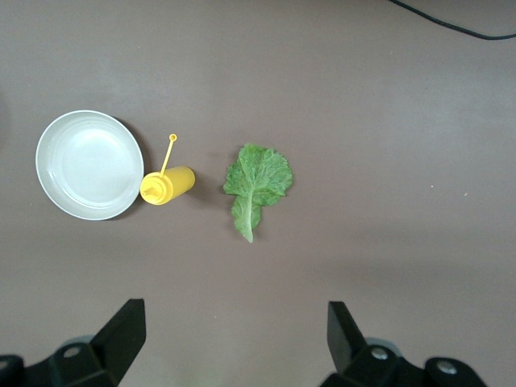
Prompt: To drag the yellow squeeze bottle at [164, 185] away from the lettuce leaf, should I pull it rightward in the picture?
Response: No

Prompt: Is this statement true or false: the lettuce leaf is not to the right of the yellow squeeze bottle at [164, 185]?
Response: False

